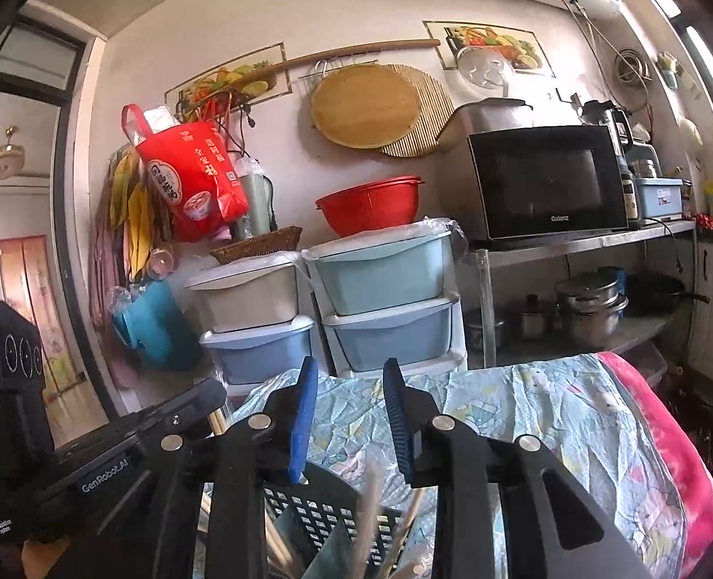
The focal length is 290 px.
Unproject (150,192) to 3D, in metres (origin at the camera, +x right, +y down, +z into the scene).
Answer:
(-0.830, -0.399, 0.921)

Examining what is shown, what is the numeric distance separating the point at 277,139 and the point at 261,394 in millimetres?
841

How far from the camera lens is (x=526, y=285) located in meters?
0.961

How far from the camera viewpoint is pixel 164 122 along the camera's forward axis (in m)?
0.656

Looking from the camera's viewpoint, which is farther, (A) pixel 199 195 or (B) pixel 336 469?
(A) pixel 199 195

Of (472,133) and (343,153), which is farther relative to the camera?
(343,153)

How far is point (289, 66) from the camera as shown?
0.856m

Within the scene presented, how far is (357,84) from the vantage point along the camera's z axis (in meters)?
0.842

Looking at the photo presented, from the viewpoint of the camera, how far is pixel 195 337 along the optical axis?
1043mm

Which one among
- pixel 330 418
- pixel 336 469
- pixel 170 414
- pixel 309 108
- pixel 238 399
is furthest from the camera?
pixel 309 108

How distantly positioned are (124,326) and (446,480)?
1.041 m

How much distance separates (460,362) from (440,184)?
0.587 metres

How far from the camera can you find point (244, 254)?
0.721 m

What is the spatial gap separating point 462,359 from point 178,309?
1013 mm

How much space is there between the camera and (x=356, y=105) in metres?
0.852

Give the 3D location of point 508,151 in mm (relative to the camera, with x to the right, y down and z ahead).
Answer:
(347, -314, 545)

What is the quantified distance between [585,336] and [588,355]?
12.19 inches

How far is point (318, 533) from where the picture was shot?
19.0 centimetres

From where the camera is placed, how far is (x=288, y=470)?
0.200 ft

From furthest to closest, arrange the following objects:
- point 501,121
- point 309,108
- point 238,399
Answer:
point 309,108 → point 238,399 → point 501,121

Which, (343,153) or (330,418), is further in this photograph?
(343,153)

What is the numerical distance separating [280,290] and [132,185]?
0.879 metres

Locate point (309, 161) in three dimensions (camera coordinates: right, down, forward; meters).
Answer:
(-0.160, -0.442, 0.931)
